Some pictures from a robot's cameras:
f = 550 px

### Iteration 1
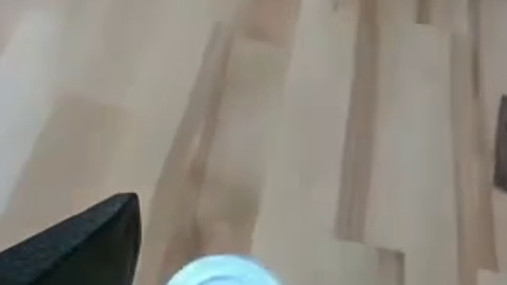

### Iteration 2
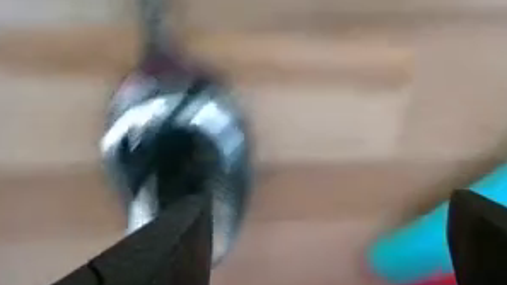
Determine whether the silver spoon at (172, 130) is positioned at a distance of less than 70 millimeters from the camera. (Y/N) N
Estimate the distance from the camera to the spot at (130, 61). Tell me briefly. Estimated at 157 millimeters.
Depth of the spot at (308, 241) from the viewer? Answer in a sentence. The depth is 190 millimeters.
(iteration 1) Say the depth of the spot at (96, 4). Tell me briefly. Maybe 374 millimeters.
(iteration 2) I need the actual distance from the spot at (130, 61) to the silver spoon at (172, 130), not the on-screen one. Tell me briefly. Roughly 24 millimeters.
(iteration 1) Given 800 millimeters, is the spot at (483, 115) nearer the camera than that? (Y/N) Y
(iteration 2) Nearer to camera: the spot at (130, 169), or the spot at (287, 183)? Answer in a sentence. The spot at (130, 169) is closer to the camera.
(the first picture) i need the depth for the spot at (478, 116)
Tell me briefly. Estimated at 372 millimeters.
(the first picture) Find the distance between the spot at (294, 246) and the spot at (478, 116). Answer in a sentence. I get 164 millimeters.
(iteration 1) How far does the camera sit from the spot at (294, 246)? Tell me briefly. About 309 millimeters.
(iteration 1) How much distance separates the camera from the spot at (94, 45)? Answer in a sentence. I'd say 357 millimeters.
